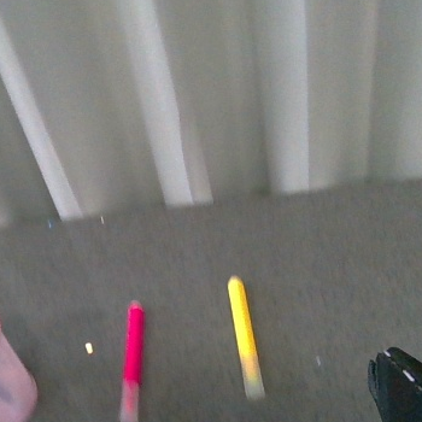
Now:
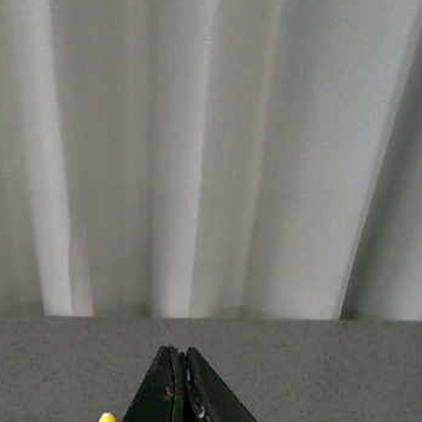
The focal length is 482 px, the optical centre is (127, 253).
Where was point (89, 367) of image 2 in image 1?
[214, 244]
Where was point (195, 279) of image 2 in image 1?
[313, 147]
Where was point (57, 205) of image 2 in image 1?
[163, 93]
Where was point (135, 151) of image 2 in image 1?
[234, 22]
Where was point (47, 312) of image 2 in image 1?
[169, 204]
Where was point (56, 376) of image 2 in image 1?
[183, 255]
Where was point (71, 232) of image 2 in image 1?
[181, 118]
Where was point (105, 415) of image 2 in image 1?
[233, 280]
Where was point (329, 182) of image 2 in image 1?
out of view
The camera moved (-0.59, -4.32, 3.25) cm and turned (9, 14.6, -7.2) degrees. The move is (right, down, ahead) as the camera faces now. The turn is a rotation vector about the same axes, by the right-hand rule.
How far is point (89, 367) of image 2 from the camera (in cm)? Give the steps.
Same point in image 1: (214, 244)
Lens distortion: small
Corrected for the turn = (214, 244) rotated by (-9, -14.6, 7.2) degrees = (86, 323)
Shift in y = 323 − 367 = -44 px
Pixels from centre = 323 − 253 = 70 px
Depth = (focal length × move down − pixels from centre × move ahead) / shift = (482 × (-4.32) − 70 × 3.25) / (-44) = (-2082.24 − 227.5) / (-44) = -2309.74 / (-44) = 52.5 cm
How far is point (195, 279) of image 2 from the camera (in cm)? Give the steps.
Same point in image 1: (313, 147)
Lens distortion: small
Corrected for the turn = (313, 147) rotated by (-9, -14.6, 7.2) degrees = (186, 243)
Shift in y = 243 − 279 = -36 px
Pixels from centre = 243 − 253 = -10 px
Depth = (focal length × move down − pixels from centre × move ahead) / shift = (482 × (-4.32) − (-10) × 3.25) / (-36) = (-2082.24 − (-32.5)) / (-36) = -2049.74 / (-36) = 56.9 cm
